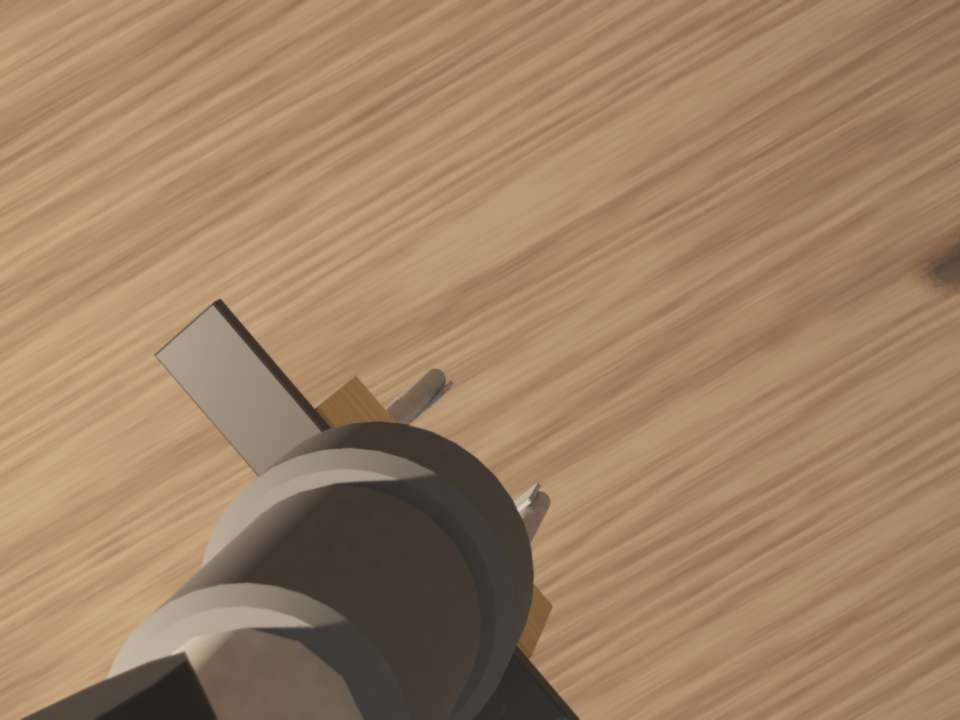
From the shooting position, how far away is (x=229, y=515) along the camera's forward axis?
39.7cm

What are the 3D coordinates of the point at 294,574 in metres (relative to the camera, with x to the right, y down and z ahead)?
(-0.031, 0.035, 0.327)

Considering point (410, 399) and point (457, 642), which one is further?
point (410, 399)

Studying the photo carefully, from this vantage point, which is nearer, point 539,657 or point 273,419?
point 273,419

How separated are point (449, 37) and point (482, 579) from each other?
1.346 feet

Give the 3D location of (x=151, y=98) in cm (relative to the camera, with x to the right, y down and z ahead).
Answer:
(-12.7, -10.1, 76.6)

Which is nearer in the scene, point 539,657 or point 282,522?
point 282,522

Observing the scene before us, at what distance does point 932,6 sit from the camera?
76.0cm

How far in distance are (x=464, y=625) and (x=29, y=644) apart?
44.3cm

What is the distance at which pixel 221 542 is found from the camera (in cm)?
39.7

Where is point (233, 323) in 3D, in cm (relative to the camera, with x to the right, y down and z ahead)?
(-5.3, -0.8, 42.4)

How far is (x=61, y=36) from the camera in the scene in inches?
30.15

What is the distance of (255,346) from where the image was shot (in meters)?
0.425

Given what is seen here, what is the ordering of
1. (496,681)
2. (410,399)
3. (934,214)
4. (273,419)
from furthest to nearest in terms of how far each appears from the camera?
(934,214), (410,399), (273,419), (496,681)

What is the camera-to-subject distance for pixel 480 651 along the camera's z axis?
1.283 ft

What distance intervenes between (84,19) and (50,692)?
261 millimetres

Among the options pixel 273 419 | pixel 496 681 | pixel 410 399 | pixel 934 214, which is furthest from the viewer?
pixel 934 214

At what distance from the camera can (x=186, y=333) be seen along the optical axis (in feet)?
1.395

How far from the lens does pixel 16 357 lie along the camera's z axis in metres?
0.770

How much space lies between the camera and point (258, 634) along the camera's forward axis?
0.316 metres

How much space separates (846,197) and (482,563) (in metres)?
0.413

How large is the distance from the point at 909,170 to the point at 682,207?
8.8cm

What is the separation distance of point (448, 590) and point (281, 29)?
1.437ft
